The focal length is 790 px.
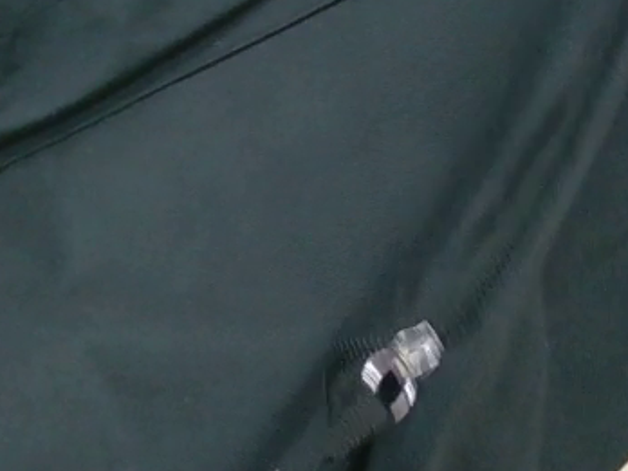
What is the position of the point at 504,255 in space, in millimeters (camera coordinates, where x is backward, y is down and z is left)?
(-257, 7, -62)

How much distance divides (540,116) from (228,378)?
5.65 inches

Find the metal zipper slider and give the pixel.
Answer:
(397,372)

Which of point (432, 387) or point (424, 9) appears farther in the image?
point (424, 9)

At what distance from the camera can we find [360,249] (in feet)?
0.96

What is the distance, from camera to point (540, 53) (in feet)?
0.98

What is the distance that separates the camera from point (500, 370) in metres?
0.25

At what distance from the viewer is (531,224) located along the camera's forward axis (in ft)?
0.85

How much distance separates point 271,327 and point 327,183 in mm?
62

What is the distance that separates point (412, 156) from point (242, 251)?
7.5 centimetres

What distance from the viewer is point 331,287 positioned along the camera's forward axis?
0.944ft

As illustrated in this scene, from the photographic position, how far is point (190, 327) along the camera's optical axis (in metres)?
0.30

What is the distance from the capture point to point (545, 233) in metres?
0.26

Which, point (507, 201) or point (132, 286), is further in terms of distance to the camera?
point (132, 286)

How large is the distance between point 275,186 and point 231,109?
0.04 meters

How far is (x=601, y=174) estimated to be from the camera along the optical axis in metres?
0.27

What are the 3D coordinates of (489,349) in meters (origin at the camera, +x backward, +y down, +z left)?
(-0.244, 0.036, -0.055)

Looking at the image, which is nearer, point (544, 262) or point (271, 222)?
point (544, 262)
